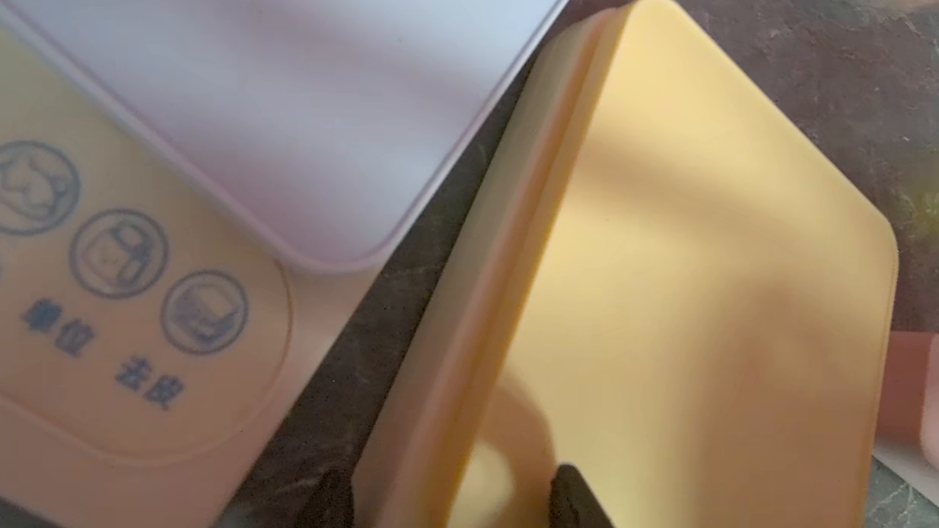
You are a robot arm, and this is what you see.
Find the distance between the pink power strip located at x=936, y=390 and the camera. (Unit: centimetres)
18.5 centimeters

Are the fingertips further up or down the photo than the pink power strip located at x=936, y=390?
Down

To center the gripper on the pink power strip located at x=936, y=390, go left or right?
Right

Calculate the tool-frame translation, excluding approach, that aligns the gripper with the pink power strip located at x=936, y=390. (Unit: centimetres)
Right by 17.6 centimeters / down by 5.2 centimeters

